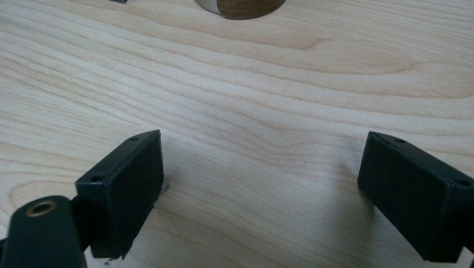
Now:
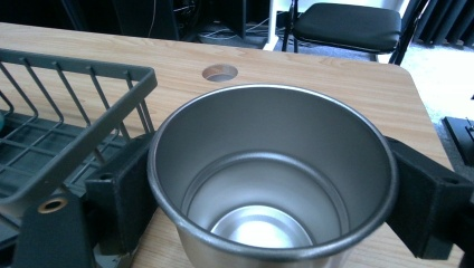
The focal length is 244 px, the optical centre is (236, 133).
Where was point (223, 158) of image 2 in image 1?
out of view
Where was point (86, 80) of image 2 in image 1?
out of view
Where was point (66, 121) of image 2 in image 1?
out of view
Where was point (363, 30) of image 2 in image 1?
out of view
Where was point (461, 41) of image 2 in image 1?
out of view
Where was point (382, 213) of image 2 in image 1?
on the gripper
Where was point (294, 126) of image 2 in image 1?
out of view
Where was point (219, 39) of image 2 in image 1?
out of view
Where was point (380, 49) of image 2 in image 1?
out of view
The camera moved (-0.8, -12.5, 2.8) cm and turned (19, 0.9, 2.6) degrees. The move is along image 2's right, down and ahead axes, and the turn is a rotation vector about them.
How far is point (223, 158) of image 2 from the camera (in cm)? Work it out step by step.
In image 1: out of view, so can't triangulate
Depth by eye ~ 11.9 cm
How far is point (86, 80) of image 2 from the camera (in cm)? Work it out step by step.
In image 1: out of view, so can't triangulate
Depth by eye ~ 33.2 cm
